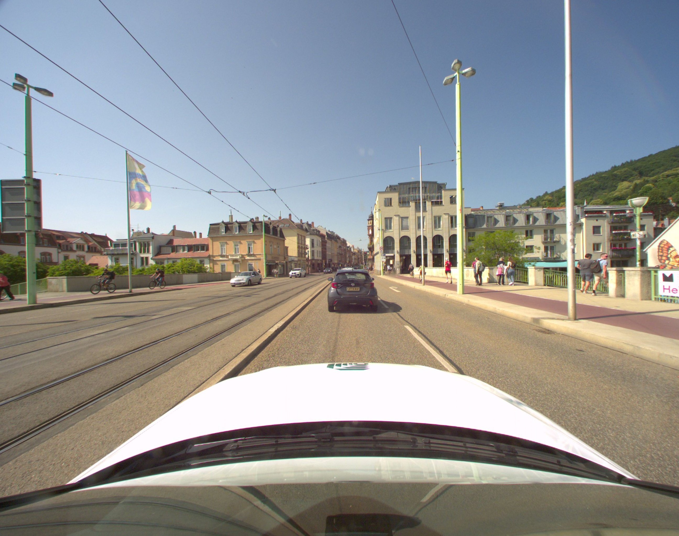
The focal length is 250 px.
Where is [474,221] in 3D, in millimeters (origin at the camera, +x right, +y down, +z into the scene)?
(22955, -7906, 44989)

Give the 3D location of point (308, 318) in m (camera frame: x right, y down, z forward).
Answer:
(-1.08, 1.57, 7.75)

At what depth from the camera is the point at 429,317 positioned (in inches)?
303

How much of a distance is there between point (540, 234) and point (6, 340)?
5567 cm

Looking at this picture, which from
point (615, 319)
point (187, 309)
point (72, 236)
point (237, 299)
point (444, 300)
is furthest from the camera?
point (72, 236)

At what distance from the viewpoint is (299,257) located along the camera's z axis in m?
68.7

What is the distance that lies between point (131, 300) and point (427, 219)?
41.3m

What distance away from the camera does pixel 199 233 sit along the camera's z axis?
257 feet

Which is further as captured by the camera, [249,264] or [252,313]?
[249,264]

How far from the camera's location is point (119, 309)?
10.6 m

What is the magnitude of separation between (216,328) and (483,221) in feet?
159

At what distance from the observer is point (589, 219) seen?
40.9m

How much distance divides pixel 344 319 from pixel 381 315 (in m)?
1.20

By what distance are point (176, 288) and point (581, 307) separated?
2651cm

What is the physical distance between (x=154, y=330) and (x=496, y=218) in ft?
166

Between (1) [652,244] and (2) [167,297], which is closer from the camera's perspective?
(2) [167,297]

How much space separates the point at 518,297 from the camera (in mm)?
10270

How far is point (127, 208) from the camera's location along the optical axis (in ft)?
58.8

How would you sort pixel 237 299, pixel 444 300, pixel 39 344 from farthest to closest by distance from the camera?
pixel 237 299
pixel 444 300
pixel 39 344

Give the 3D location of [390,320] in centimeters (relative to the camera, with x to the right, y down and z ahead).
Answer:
(146, 168, 804)

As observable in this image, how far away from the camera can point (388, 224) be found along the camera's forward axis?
148 ft

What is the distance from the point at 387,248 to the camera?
45.2 m

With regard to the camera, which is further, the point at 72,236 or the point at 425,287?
the point at 72,236
